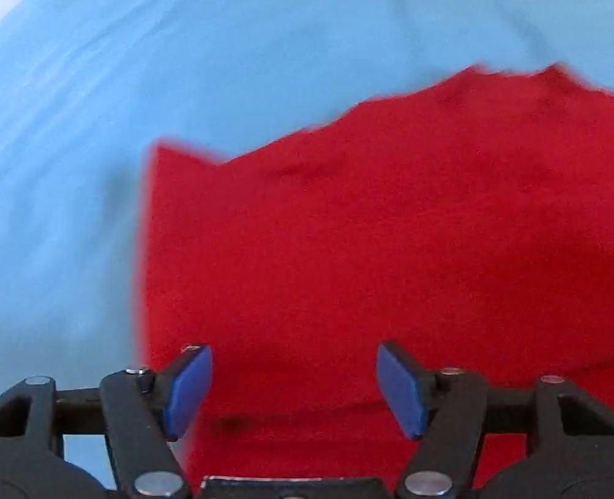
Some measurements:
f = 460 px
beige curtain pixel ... Not in frame.
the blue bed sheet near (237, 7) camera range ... 42.3 centimeters.
